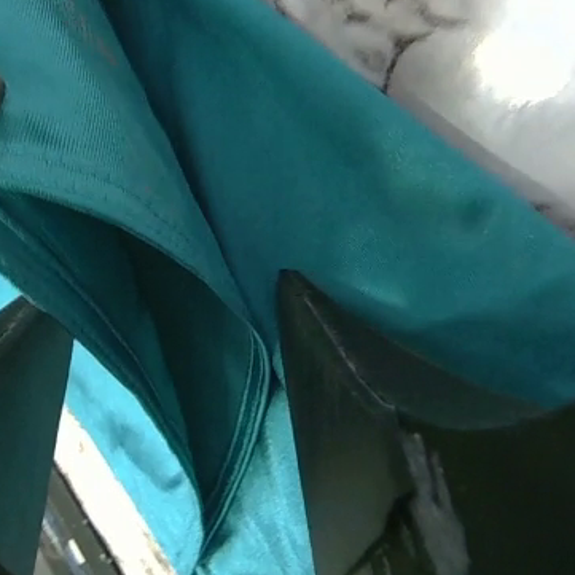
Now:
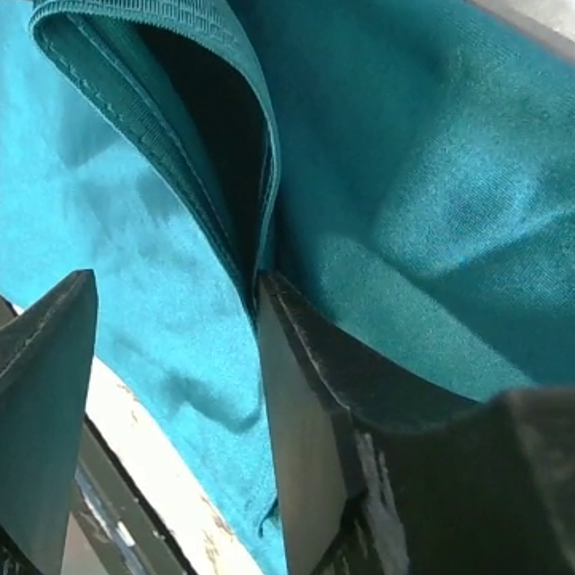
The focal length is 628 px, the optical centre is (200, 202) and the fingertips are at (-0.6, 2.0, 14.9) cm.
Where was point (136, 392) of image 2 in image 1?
[82, 422]
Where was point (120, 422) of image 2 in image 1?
[69, 447]
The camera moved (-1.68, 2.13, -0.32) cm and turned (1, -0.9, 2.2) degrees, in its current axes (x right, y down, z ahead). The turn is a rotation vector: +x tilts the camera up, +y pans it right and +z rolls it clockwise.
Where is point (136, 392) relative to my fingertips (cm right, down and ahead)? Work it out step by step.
Same point in image 1: (82, 422)
Lens distortion: small
With the camera's turn undone = (82, 422) rotated by (-1, 0.9, -2.2) degrees = (100, 438)
Shift in y = 438 − 392 = 46 px
Pixels from centre = 438 − 202 = 236 px
Depth = (focal length × move down − pixels from centre × move ahead) / shift = (628 × 2.13 − 236 × (-0.32)) / 46 = (1337.64 − (-75.52)) / 46 = 1413.16 / 46 = 30.7 cm
Right of the camera = (x − centre x) × depth / focal length = (136 − 200) × 30.7 / 628 = -3.1 cm
Down from the camera = (y − centre y) × depth / focal length = (392 − 202) × 30.7 / 628 = 9.3 cm
From the fingertips = (right, down, depth) − fingertips = (-3.1, 9.3, 30.7) − (-0.6, 2.0, 14.9) = (-2.5, 7.3, 15.8) cm
Between the fingers? no
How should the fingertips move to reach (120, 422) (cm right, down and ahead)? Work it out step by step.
Same point in image 1: (69, 447)
Lens distortion: small
With the camera's turn undone = (69, 447) rotated by (-1, 0.9, -2.2) degrees = (88, 464)
Shift in y = 464 − 422 = 42 px
Pixels from centre = 464 − 202 = 262 px
Depth = (focal length × move down − pixels from centre × move ahead) / shift = (628 × 2.13 − 262 × (-0.32)) / 42 = (1337.64 − (-83.84)) / 42 = 1421.48 / 42 = 33.8 cm
Right of the camera = (x − centre x) × depth / focal length = (120 − 200) × 33.8 / 628 = -4.3 cm
Down from the camera = (y − centre y) × depth / focal length = (422 − 202) × 33.8 / 628 = 11.8 cm
From the fingertips = (right, down, depth) − fingertips = (-4.3, 11.8, 33.8) − (-0.6, 2.0, 14.9) = (-3.7, 9.8, 18.9) cm
Between the fingers? no
